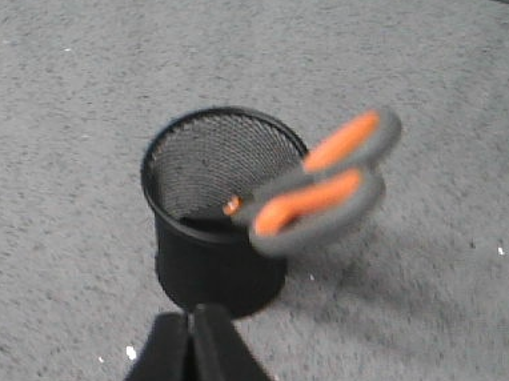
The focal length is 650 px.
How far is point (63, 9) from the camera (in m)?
0.557
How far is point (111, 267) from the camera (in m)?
0.405
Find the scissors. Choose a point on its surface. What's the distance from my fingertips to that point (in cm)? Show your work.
Where the fingertips would meet: at (196, 357), depth ≈ 11.7 cm
Scissors: at (316, 200), depth ≈ 27.0 cm
Ahead = object depth - fingertip depth = 27.0 - 11.7 = 15.3 cm
Right of the fingertips ≈ 5.0 cm
Down from the fingertips ≈ -2.3 cm
Total distance = √(ahead² + right² + down²) = √(15.3² + 5.0² + (-2.3)²) = 16.3 cm
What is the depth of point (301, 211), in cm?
27.4
